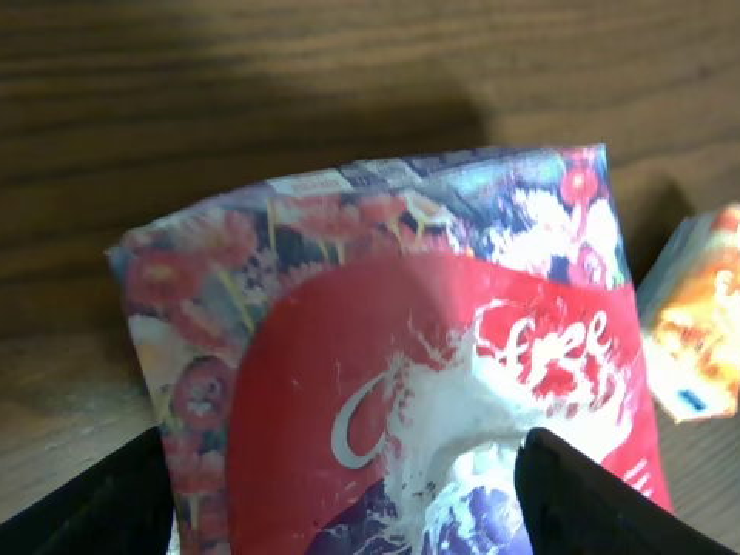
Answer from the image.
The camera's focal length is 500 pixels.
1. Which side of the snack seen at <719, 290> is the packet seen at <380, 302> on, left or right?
Left.
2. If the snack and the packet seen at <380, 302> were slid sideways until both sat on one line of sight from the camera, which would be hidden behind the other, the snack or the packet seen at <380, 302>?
The snack.
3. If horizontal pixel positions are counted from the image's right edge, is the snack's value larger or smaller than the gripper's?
Smaller.
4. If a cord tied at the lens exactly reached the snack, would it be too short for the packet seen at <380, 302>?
No.
